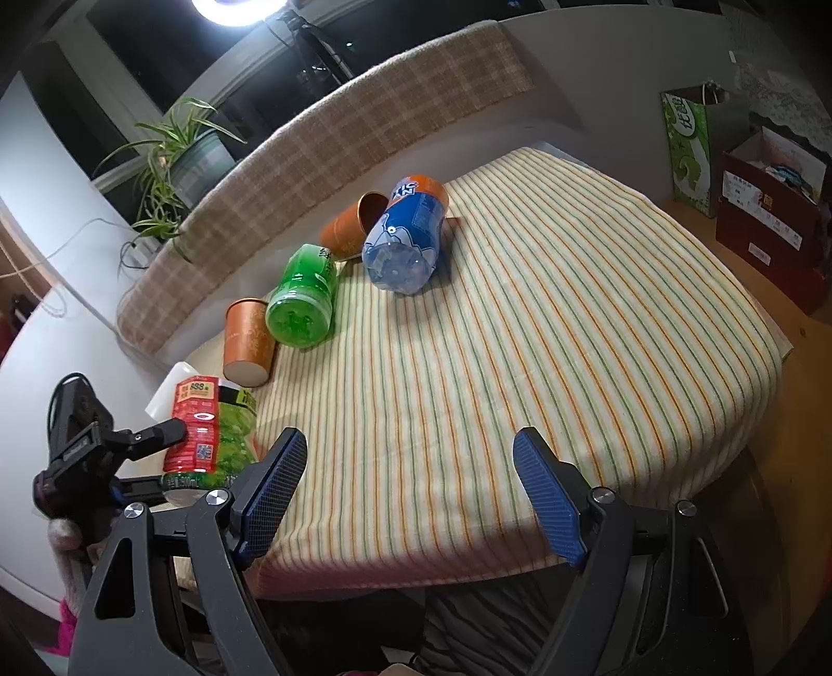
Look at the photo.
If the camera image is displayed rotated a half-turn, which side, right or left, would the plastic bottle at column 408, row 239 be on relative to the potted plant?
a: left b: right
a
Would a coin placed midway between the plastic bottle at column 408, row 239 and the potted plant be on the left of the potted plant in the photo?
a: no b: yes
a
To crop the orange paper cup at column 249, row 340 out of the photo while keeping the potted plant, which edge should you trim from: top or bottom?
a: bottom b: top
a
